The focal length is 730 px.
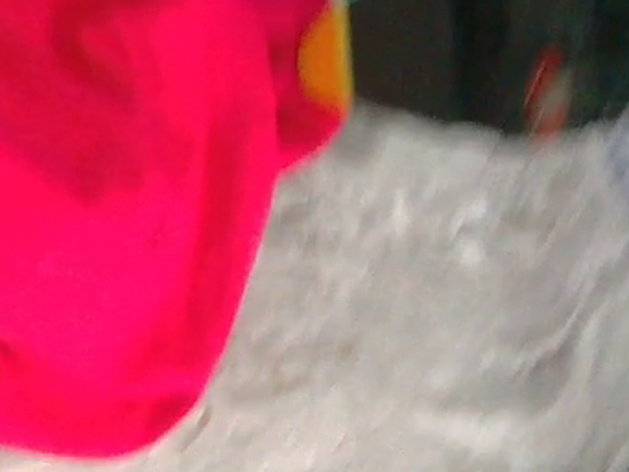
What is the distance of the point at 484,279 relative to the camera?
0.494 meters

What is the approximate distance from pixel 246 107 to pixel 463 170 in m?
0.269

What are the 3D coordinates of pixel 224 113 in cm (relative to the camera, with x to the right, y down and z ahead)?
(-3.3, -4.4, 25.8)

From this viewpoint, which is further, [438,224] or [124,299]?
[438,224]

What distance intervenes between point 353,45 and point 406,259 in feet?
0.743

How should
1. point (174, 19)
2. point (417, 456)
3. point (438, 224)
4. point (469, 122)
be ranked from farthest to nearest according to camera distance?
point (438, 224), point (417, 456), point (174, 19), point (469, 122)

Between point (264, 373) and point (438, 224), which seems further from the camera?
point (438, 224)

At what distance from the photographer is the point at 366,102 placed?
0.766 ft

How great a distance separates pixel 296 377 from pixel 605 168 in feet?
1.308

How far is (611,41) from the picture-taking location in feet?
0.662

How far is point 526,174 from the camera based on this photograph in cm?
55.4

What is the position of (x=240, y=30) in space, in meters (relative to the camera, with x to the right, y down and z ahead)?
(-0.027, -0.073, 0.258)

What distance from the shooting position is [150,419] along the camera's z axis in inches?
10.27

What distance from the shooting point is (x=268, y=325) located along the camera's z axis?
35.9 cm

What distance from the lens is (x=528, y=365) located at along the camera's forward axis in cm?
51.2

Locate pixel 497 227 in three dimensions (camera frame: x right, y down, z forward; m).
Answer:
(0.124, -0.005, 0.515)

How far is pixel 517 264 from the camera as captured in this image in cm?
52.3

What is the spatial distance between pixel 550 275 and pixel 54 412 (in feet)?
1.350

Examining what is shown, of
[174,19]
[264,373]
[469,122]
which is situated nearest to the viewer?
[469,122]

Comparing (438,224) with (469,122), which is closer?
(469,122)

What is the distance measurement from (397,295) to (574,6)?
0.260 m

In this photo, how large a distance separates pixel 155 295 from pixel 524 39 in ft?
0.458

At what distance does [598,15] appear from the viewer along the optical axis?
0.202 m
